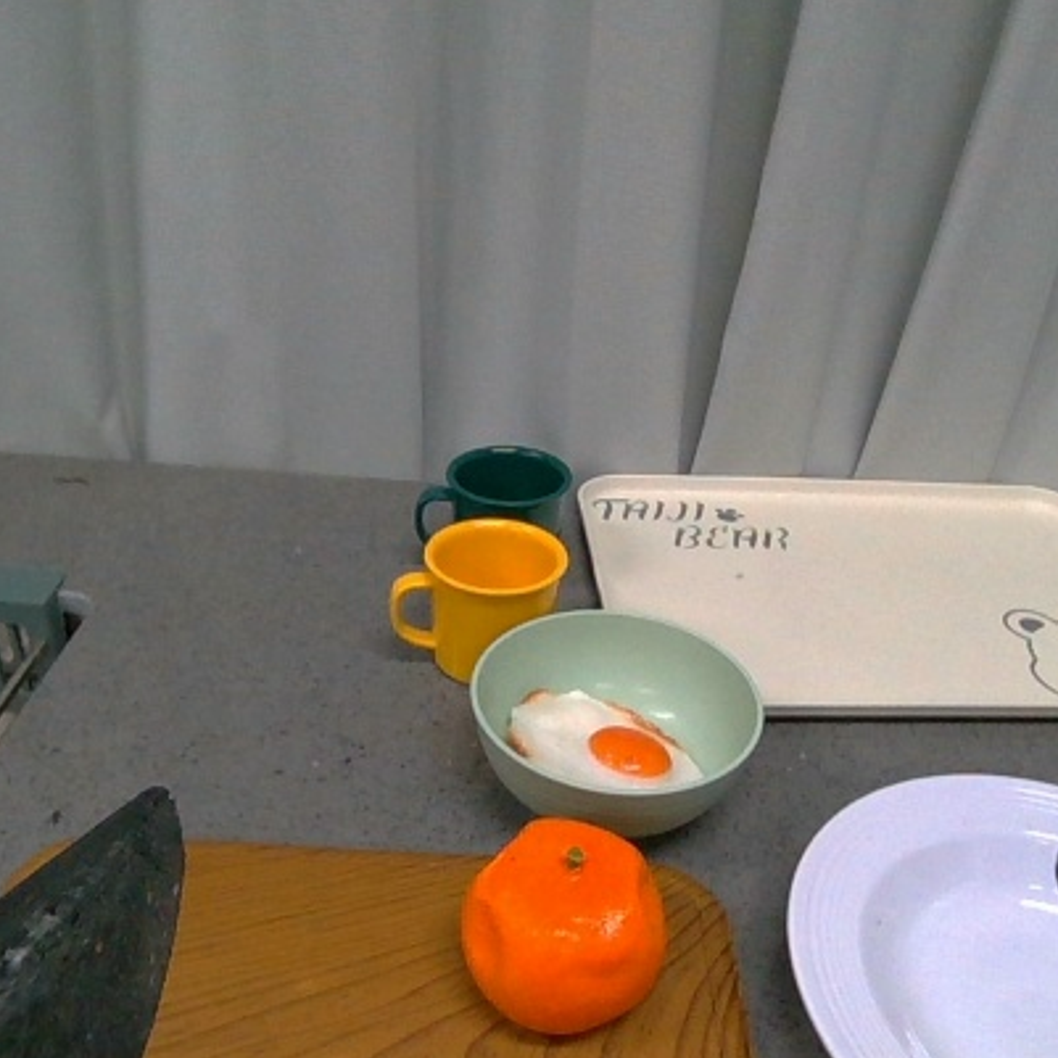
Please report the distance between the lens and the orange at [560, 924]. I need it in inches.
13.9 inches.
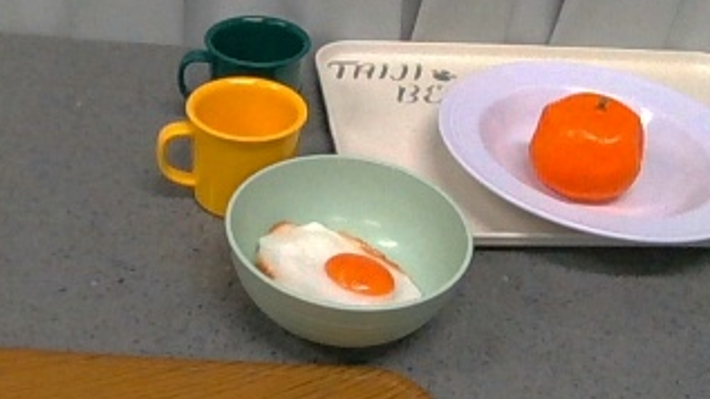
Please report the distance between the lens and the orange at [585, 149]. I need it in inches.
22.7 inches.
